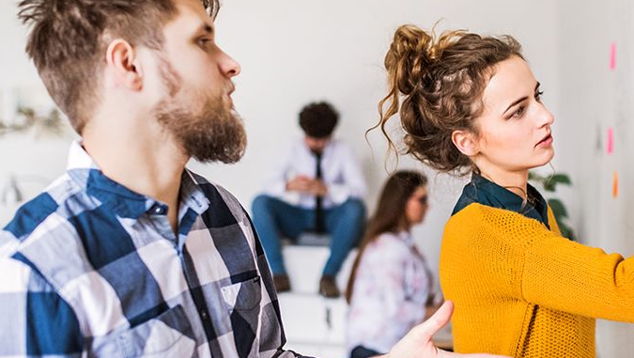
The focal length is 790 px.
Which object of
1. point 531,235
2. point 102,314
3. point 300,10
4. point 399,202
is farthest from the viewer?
point 300,10

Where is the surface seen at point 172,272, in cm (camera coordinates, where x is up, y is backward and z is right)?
(-13, -114, -21)

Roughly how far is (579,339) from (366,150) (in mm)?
4489

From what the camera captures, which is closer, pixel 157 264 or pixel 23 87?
pixel 157 264

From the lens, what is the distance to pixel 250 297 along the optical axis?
1.28m

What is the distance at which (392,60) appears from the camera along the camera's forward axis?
1.56m

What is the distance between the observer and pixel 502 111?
141 cm

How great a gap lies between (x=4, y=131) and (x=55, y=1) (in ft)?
17.4

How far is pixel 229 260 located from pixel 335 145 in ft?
13.6

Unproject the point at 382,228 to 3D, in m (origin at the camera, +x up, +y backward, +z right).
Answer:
(-0.23, -3.60, 0.30)

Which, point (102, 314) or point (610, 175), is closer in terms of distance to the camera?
point (102, 314)

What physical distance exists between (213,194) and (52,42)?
1.15ft

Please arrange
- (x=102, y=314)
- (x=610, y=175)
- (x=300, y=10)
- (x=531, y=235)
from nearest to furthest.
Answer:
(x=102, y=314), (x=531, y=235), (x=610, y=175), (x=300, y=10)

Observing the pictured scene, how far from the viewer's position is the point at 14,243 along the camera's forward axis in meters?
1.02

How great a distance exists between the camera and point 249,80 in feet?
19.1

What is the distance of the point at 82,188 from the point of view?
1.13 meters

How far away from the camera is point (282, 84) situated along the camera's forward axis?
577 centimetres

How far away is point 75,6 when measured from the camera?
116cm

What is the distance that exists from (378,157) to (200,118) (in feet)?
15.2

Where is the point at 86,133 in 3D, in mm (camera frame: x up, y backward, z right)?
(66, -1171, -337)

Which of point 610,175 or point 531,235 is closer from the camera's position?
point 531,235

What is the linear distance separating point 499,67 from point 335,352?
3.70 meters

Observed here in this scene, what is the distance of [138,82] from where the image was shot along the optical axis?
1147mm
